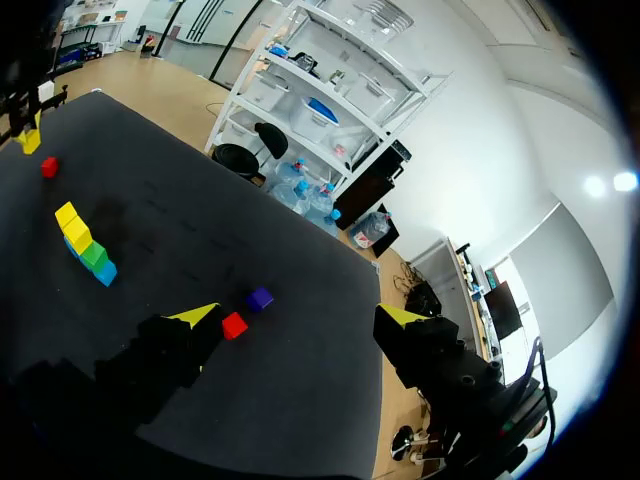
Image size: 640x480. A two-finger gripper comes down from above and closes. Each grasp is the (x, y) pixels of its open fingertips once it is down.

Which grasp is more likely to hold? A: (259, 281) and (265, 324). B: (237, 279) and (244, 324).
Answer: A

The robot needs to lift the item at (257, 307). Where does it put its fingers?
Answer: [[246, 289], [266, 312]]

